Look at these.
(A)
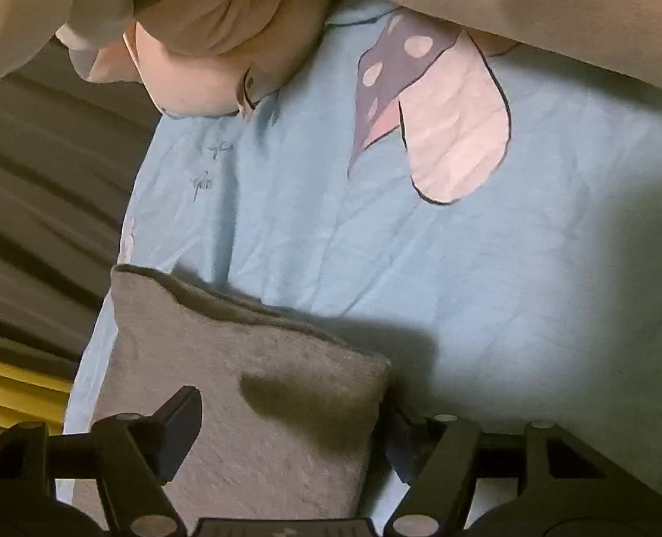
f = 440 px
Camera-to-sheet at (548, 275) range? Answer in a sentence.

The camera is 11.8 centimeters from the sheet at (548, 275).

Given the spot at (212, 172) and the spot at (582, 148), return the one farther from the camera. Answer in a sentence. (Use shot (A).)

The more distant is the spot at (212, 172).

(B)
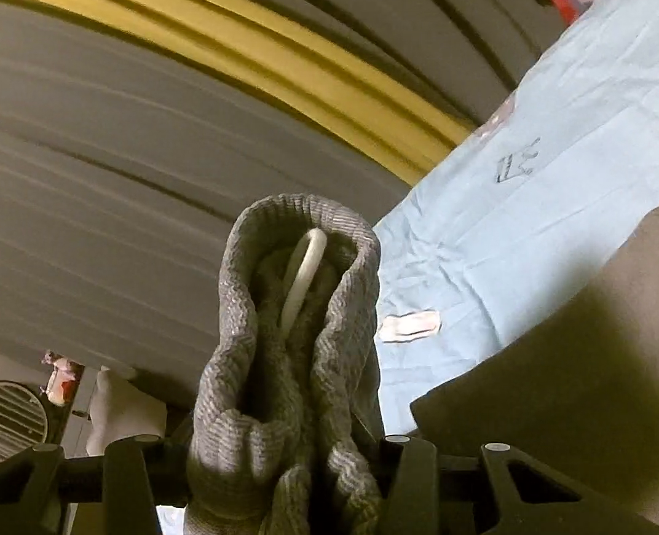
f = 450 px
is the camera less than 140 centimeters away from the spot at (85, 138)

yes

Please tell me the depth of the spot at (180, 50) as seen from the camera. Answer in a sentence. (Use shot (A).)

Its depth is about 23.2 centimeters.

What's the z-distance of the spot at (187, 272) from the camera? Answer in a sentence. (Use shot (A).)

I'd estimate 29.0 centimeters.

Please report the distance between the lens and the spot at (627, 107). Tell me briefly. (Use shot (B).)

Around 29.6 centimeters.

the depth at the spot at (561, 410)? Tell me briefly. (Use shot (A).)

10.3 centimeters or so.

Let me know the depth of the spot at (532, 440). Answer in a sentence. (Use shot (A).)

Its depth is about 7.9 centimeters.

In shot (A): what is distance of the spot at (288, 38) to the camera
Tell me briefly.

23.9 centimeters from the camera.

